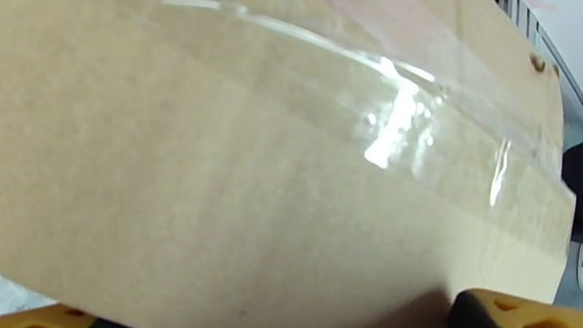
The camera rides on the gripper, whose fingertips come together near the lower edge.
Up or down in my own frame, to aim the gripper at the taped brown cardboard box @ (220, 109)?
up
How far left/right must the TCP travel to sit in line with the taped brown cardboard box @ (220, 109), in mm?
16 mm left
